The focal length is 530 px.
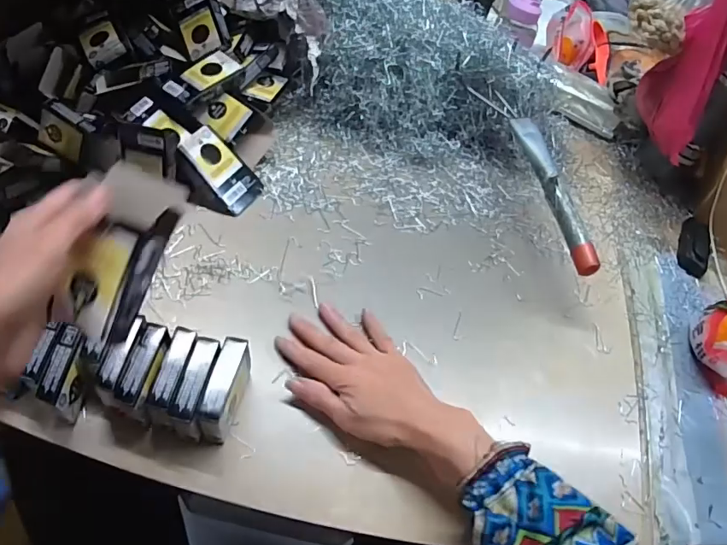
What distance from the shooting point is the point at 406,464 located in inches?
16.48

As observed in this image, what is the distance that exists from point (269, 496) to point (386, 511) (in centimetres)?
9.6

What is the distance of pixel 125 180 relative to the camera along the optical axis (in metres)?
0.282

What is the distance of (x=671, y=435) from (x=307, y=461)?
39.5cm

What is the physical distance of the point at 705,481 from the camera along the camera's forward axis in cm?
45.6

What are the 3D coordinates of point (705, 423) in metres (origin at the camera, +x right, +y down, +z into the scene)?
(0.404, 0.173, 0.504)

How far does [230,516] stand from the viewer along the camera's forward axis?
0.384 metres

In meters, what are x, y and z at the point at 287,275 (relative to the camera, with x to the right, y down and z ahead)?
(-0.075, 0.003, 0.517)

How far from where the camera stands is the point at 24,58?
51.5 centimetres

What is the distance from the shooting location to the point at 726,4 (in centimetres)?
49.3

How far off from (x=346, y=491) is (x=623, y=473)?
28.0cm

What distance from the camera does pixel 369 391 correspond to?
16.51 inches

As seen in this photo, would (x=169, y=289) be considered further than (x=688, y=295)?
No

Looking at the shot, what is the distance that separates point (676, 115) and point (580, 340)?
1.135 feet

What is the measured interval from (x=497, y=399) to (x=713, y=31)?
1.815 ft

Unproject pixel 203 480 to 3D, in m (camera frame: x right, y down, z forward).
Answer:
(-0.130, 0.168, 0.389)

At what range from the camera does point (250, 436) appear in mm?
416

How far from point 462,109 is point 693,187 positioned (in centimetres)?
42.0

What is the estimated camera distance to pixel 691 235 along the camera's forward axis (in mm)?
656
